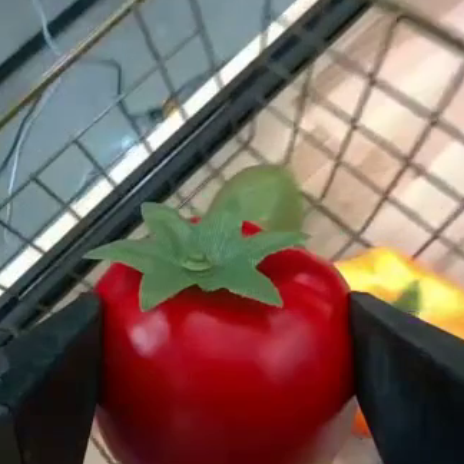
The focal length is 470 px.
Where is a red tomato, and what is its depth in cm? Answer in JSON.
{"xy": [228, 378], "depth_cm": 8.6}
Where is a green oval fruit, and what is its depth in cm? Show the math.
Location: (262, 188)
Endpoints: (230, 179), (302, 211)
Size in the image = √((302 - 230)² + (211 - 179)²) = 79 px
Real size ≈ 4.0 cm
Distance = focal length × real size / size in the image = 470 × 4.0 / 79 = 23.8 cm
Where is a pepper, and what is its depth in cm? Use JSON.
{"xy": [381, 274], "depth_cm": 18.9}
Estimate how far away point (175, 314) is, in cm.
9.1
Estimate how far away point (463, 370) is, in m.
0.07
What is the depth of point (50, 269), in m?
0.27
